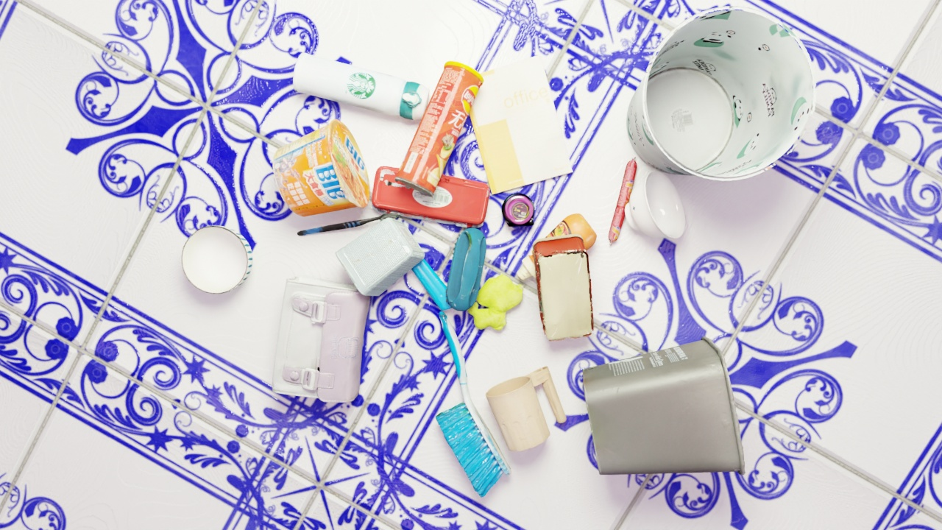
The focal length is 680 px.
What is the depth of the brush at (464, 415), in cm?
118.0
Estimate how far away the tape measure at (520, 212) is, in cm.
115.4
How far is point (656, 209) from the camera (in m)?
1.092
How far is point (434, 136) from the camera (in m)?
1.072
